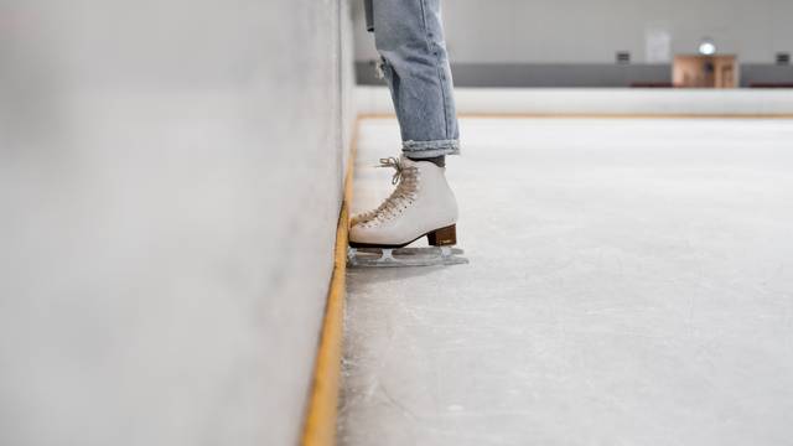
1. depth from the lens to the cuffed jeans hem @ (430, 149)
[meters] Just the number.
2.65
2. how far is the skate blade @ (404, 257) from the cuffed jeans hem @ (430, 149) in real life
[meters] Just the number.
0.27
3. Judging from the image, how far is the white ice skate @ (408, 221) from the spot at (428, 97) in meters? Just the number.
0.29
